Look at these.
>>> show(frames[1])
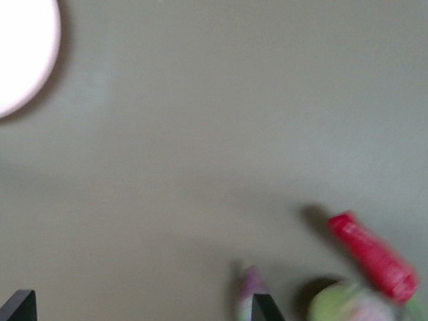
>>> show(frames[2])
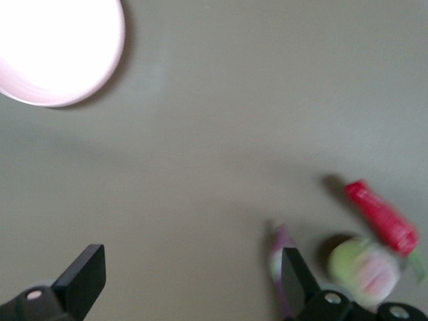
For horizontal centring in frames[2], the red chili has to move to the left.
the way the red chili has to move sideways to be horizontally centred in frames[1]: left.
